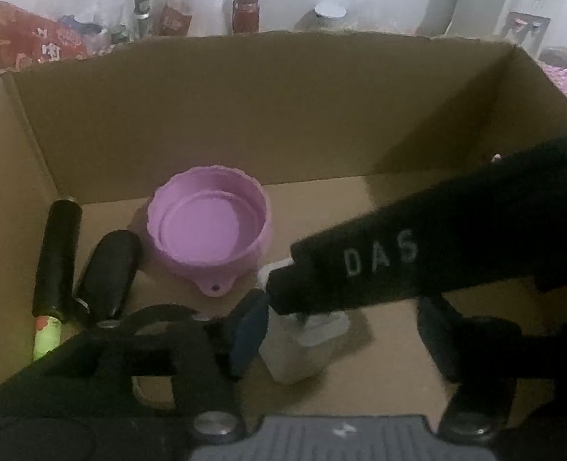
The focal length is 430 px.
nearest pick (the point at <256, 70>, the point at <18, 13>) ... the point at <256, 70>
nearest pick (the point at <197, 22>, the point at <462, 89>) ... the point at <462, 89>
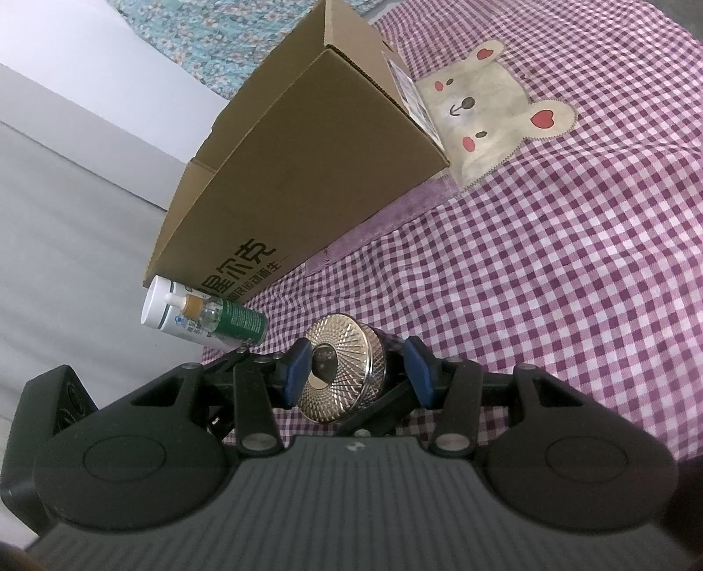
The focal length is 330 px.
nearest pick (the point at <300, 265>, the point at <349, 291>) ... the point at <349, 291>
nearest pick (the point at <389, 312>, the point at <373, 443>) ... the point at <373, 443>
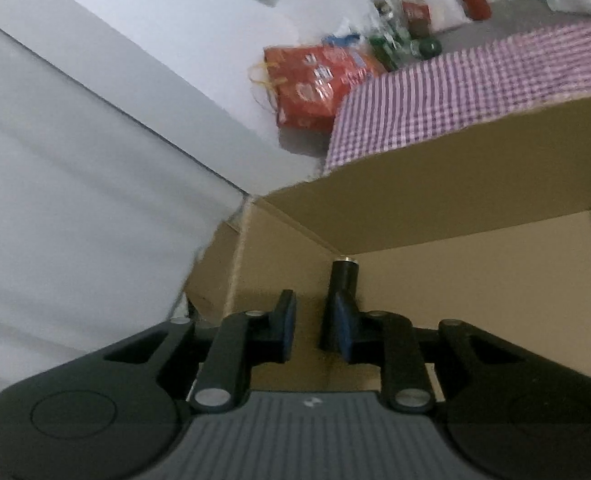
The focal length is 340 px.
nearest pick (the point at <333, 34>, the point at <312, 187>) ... the point at <312, 187>
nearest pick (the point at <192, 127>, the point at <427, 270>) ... the point at <427, 270>
